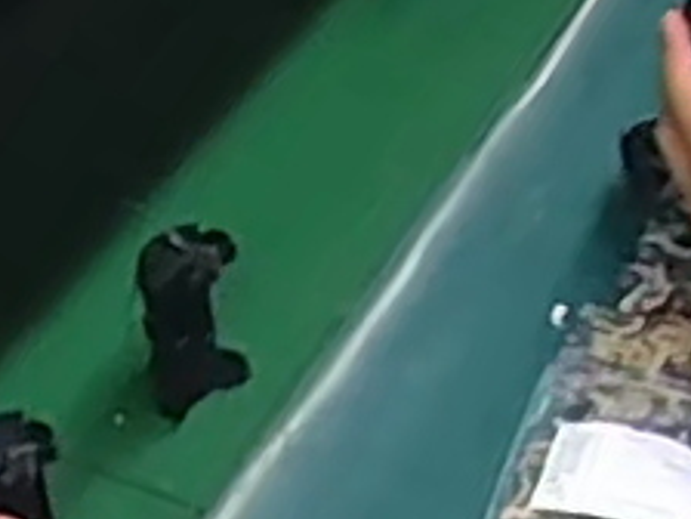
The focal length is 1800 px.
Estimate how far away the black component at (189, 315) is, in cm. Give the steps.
Edges: (160, 231), (181, 421)
Real span ≈ 8.1 cm
Span in pixels = sqrt((181 - 160)^2 + (421 - 231)^2) = 191 px
Depth = focal length * real span / span in pixels = 1800 * 8.1 / 191 = 76.3 cm
